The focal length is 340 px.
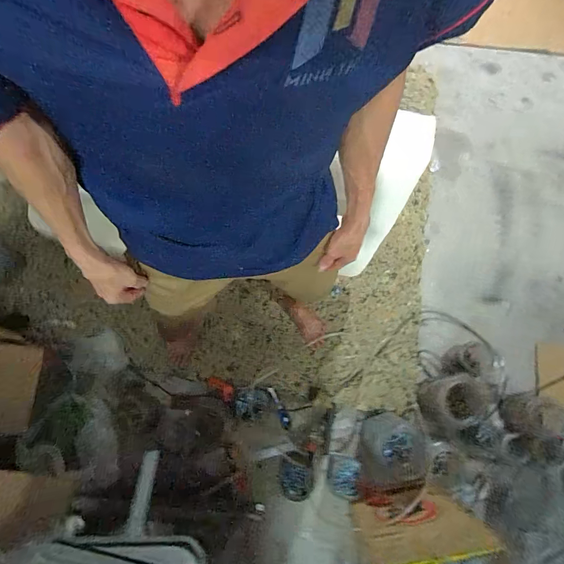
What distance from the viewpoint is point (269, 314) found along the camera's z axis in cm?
136.6

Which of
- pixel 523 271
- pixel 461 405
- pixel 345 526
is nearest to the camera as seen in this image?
pixel 345 526

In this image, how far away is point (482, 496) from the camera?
46.64 inches

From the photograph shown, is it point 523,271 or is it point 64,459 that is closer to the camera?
point 64,459

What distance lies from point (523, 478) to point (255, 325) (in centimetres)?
115.5

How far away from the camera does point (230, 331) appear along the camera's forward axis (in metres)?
1.35

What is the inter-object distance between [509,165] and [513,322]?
80.9 centimetres

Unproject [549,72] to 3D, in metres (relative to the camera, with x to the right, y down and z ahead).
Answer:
(1.378, -1.075, 1.784)

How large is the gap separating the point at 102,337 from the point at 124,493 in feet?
1.88

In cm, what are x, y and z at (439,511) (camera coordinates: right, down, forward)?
(47.0, 68.6, 99.2)

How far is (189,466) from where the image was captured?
1172mm

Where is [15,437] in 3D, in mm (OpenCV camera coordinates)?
(-920, 538, 1145)

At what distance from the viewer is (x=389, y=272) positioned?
139.5 cm

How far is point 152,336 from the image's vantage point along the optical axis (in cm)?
135.5

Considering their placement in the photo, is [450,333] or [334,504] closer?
[334,504]

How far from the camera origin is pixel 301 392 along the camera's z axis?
1266 millimetres

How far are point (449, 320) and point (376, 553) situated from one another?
86.5 cm

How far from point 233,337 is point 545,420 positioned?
118.1 centimetres

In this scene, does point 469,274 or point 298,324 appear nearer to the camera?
point 298,324

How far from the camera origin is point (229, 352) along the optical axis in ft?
4.33

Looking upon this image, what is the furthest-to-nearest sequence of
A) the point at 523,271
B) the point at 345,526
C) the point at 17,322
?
the point at 523,271 → the point at 17,322 → the point at 345,526

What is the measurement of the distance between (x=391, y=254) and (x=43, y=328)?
4.720ft

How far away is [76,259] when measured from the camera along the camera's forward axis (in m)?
0.48
